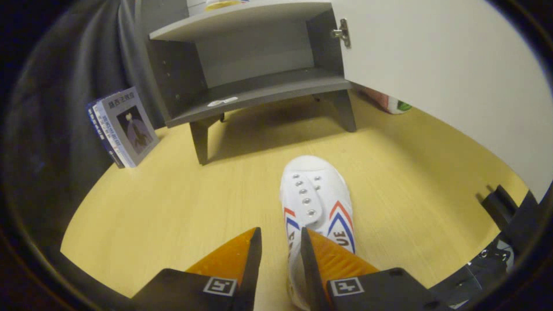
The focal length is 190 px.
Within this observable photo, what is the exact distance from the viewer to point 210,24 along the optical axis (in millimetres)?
278

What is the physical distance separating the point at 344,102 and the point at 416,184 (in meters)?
0.22

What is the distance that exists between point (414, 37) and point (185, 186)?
43.0cm

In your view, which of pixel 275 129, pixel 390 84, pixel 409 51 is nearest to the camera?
pixel 409 51

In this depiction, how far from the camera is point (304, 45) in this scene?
481 millimetres

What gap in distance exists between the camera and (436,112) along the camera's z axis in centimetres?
13.0

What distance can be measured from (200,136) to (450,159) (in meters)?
0.50

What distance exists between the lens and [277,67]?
51.8 centimetres

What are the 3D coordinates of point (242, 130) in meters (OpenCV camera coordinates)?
(-0.092, -0.077, 0.500)

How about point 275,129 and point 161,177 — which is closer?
point 161,177

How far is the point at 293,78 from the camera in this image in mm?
396

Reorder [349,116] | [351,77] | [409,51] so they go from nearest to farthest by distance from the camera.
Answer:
[409,51] → [351,77] → [349,116]

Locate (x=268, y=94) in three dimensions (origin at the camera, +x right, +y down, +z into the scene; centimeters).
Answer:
(-1.4, -11.4, 29.7)

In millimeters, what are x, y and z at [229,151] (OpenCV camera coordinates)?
(-105, -10, 415)

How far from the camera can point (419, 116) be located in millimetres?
398

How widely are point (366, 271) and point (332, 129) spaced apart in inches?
14.90

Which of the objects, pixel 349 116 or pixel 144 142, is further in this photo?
pixel 144 142

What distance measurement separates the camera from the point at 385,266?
5.79 inches

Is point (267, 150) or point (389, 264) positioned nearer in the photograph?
point (389, 264)

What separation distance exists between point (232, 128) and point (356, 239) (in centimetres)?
44.5

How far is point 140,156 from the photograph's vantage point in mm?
473

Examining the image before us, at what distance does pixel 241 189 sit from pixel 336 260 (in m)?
0.23

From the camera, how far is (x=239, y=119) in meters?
0.57
